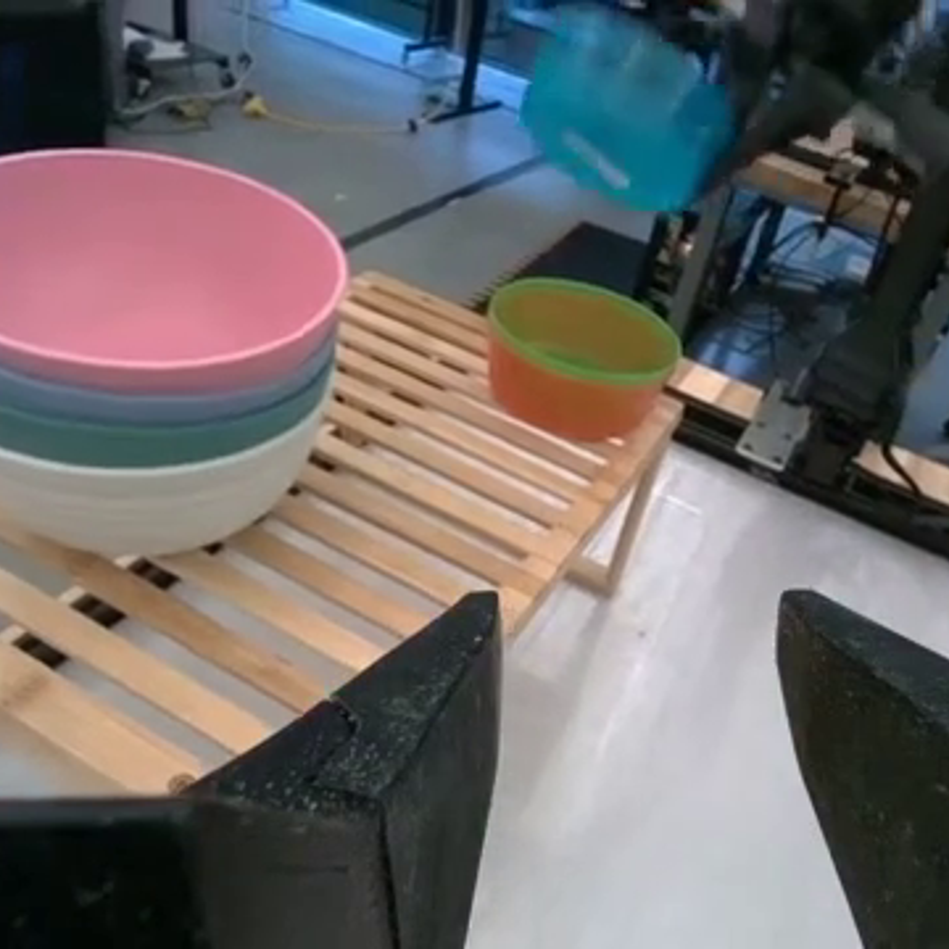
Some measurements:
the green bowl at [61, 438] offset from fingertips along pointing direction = 6.6 in.
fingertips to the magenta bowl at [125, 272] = 7.7 in left; 0.7 in up; 10.5 in forward.
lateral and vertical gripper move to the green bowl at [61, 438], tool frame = 6.9 in left; 1.0 in down.
